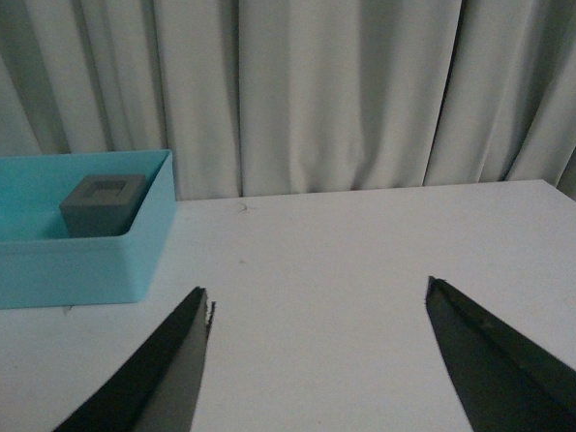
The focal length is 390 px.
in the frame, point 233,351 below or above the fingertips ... Below.
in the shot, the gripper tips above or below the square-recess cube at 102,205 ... Below.
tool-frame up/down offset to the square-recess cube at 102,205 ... Down 17.6 cm.
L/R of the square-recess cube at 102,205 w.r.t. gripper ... Left.
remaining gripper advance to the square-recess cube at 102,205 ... 34.6 cm.
